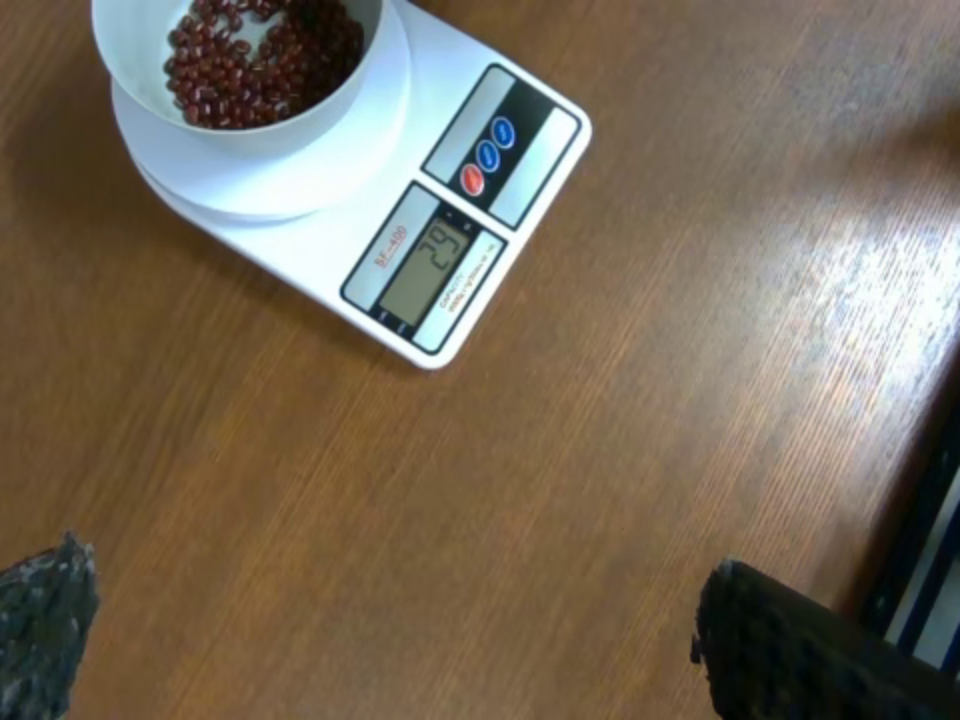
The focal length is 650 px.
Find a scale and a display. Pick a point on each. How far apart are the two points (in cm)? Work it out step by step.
Scale: pixel (391, 217), depth ≈ 31.3 cm
Display: pixel (443, 243), depth ≈ 31.4 cm
Gap across the image ≈ 2.8 cm
Depth gap = 31.4 − 31.3 = 0.1 cm
Total distance = √(gap across the image² + depth gap²) = √(2.8² + 0.1²) = 2.8 cm
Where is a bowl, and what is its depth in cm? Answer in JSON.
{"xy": [301, 129], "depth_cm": 27.3}
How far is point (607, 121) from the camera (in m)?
0.341
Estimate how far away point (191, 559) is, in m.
0.314
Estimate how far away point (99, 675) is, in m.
0.308
